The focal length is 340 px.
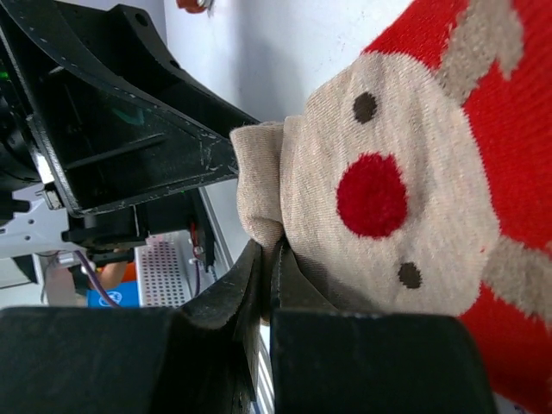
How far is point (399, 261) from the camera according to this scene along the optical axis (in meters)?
0.080

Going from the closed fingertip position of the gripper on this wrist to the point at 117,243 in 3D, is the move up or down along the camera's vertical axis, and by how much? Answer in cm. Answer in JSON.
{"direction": "down", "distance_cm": 2.8}

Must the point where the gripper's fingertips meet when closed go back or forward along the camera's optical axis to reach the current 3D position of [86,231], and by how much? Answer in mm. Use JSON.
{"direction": "forward", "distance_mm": 234}

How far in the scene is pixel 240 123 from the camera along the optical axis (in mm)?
171

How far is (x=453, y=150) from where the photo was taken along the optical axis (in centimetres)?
6.5

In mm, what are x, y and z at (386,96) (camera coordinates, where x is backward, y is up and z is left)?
(-76, 25, -23)

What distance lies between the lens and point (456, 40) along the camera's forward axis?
0.060 metres

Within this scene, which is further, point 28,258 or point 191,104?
point 28,258

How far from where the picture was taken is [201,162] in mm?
142

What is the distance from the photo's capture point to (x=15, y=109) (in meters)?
0.151

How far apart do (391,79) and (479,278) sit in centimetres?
4.5

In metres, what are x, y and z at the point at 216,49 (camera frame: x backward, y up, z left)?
(-0.260, 0.120, 0.052)

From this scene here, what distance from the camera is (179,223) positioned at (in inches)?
17.69

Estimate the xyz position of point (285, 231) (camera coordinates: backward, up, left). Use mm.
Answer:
(-132, -10, -1)

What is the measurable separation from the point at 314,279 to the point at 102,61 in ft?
0.526

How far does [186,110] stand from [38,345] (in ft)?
0.537

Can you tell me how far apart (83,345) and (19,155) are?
20.4 centimetres

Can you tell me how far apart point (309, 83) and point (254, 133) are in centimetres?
2.9

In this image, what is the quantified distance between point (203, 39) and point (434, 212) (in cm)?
29.1

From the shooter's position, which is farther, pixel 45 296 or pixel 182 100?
pixel 45 296

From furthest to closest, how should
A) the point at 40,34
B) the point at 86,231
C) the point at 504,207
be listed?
1. the point at 86,231
2. the point at 40,34
3. the point at 504,207

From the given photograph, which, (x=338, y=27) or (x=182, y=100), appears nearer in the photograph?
(x=338, y=27)

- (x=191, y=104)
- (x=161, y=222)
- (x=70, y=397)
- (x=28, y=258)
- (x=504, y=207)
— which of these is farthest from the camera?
(x=28, y=258)

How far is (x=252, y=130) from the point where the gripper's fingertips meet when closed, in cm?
5.1

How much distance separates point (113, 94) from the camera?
0.454 feet

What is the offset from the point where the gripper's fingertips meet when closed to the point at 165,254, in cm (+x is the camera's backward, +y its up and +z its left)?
(-65.3, -9.7, 27.4)

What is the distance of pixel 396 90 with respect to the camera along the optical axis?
0.074 m
